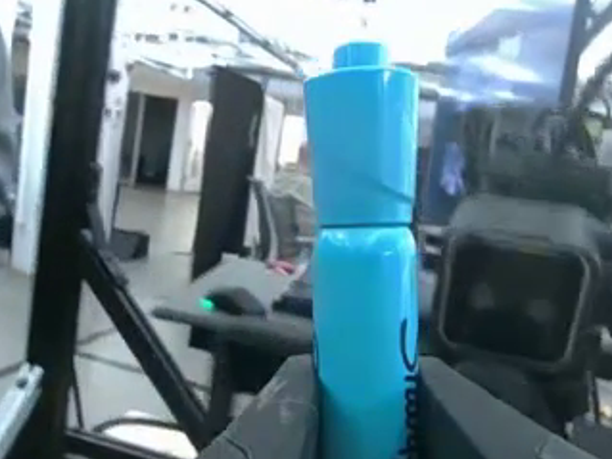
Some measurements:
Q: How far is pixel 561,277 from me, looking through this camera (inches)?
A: 7.4
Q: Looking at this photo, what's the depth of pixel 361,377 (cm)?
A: 9.2
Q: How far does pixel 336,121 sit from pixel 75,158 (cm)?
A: 47.9
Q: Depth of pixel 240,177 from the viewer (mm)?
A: 3725
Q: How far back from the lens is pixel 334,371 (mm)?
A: 93
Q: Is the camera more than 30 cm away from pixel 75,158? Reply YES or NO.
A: YES
